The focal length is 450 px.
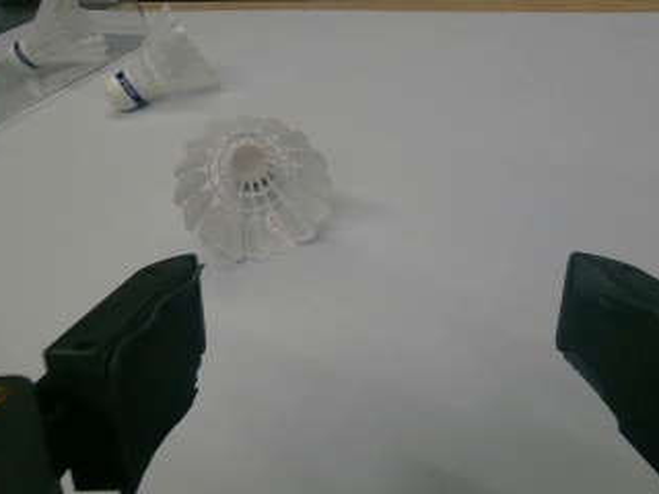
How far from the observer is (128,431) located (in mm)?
67

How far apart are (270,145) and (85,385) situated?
0.455 feet

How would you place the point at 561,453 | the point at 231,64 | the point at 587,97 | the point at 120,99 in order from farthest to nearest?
the point at 231,64, the point at 120,99, the point at 587,97, the point at 561,453

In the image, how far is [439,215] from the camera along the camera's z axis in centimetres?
20.6

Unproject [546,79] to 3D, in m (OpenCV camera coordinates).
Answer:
(0.141, -0.109, 0.283)

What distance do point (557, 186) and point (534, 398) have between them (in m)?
0.112

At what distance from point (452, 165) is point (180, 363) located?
186 mm

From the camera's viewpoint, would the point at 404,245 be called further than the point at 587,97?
No

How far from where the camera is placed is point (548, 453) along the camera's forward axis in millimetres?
125

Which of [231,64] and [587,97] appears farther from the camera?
[231,64]

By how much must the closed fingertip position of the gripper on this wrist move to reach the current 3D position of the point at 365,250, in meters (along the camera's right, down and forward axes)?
(0.004, -0.005, 0.084)

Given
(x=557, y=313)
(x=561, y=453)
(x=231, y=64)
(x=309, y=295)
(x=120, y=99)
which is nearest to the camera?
(x=561, y=453)

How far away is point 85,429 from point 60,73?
0.465 m

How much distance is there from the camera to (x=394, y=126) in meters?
0.269

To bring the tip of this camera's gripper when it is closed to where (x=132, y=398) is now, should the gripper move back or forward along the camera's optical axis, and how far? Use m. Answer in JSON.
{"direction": "back", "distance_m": 0.044}

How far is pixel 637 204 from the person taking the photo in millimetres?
191

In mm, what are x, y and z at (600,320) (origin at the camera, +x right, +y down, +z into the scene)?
(50, 13, 81)

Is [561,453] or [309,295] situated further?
[309,295]

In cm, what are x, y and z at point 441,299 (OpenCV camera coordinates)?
(4.3, 2.0, 17.1)

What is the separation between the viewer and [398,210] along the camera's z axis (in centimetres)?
21.2

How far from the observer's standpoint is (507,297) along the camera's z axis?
6.55 inches

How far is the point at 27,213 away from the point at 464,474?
0.264m

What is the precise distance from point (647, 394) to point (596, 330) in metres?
0.014

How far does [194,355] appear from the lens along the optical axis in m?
0.088

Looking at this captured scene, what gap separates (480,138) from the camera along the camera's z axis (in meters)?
0.246

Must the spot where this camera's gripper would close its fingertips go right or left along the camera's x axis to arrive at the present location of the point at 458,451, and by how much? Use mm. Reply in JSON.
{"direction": "right", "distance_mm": 25}

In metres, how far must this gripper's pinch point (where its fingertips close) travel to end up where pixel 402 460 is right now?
0.060
